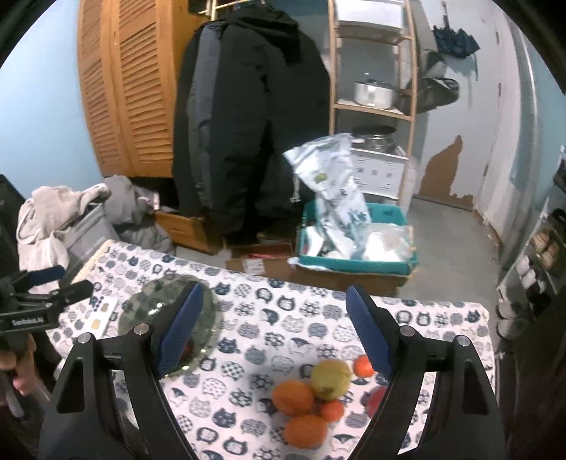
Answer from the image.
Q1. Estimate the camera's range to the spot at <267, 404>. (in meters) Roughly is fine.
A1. 0.28 m or so.

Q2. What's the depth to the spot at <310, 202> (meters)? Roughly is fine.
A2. The spot at <310, 202> sits about 0.72 m away.

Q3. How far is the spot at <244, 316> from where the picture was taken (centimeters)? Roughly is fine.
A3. Approximately 40 cm.

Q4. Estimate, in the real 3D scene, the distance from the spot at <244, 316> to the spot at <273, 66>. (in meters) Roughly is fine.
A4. Estimated: 0.64 m.

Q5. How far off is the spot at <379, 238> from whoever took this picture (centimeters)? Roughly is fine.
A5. 57 cm from the camera.

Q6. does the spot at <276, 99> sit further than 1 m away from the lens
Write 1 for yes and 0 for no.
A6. 0

